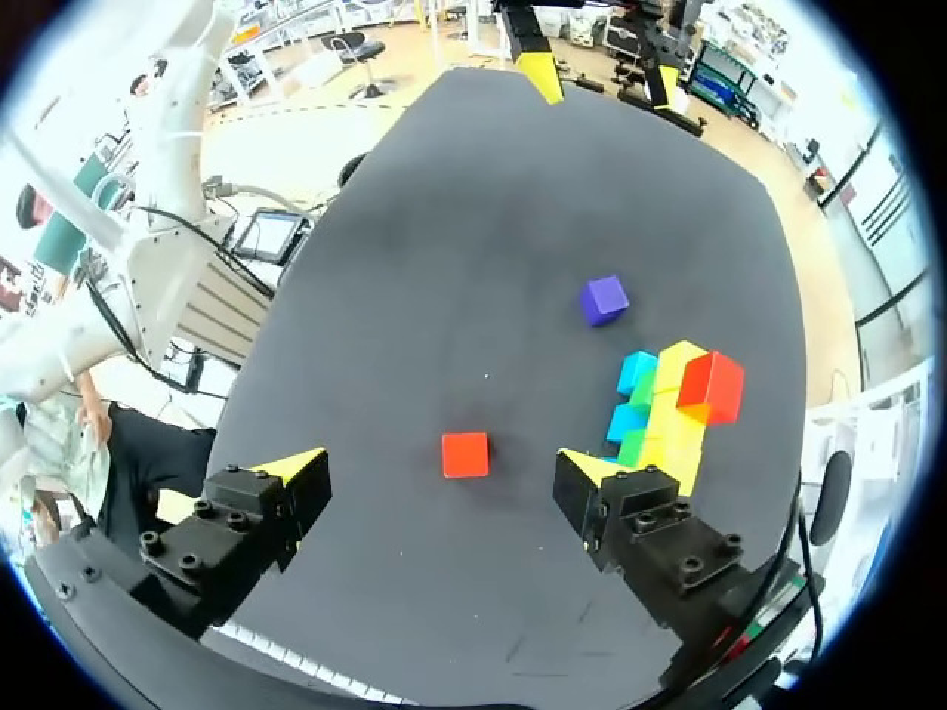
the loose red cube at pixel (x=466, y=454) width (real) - 3.2 cm
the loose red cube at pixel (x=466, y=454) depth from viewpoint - 20.0 cm
